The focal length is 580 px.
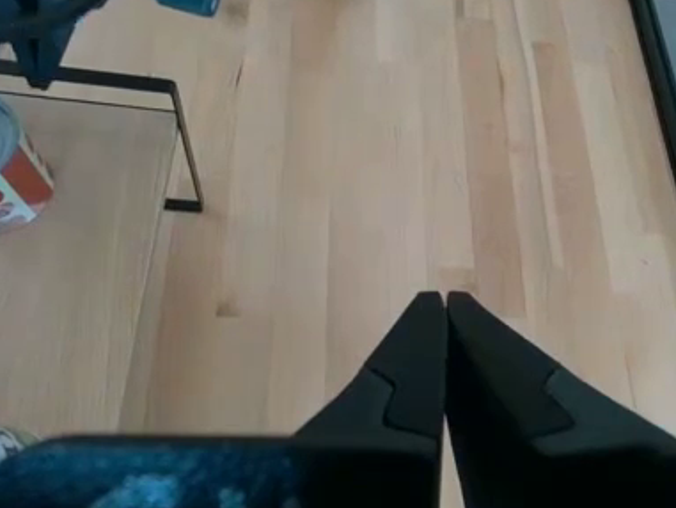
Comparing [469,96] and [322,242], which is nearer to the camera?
[322,242]

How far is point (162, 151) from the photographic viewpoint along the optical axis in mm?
392

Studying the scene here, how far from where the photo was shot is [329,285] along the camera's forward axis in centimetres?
52.6

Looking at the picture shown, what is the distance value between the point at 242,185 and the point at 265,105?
9.5 cm

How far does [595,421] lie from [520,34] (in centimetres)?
69.4

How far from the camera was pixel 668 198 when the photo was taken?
1.970 ft

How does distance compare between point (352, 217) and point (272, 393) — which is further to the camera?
point (352, 217)

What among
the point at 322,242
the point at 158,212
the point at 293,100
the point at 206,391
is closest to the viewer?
the point at 158,212

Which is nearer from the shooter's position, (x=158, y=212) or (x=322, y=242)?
(x=158, y=212)

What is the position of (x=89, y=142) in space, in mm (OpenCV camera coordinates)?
(-163, -73, 389)

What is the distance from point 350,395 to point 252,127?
537 millimetres

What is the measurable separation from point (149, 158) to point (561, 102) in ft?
1.525

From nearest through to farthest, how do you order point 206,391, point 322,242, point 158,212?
point 158,212 < point 206,391 < point 322,242

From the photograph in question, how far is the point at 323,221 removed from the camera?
54.9cm

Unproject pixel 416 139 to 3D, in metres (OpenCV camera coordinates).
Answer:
(0.082, -0.120, 0.594)

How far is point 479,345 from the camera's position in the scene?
0.272ft

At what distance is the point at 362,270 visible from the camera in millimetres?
534

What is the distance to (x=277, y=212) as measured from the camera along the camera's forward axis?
548 mm

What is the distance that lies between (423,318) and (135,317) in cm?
29.1

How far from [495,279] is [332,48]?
1.003 ft

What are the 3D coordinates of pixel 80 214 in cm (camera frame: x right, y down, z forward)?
(-16.0, -2.5, 37.0)

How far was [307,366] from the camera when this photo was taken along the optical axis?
49.8cm

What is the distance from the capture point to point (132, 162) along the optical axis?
387 millimetres
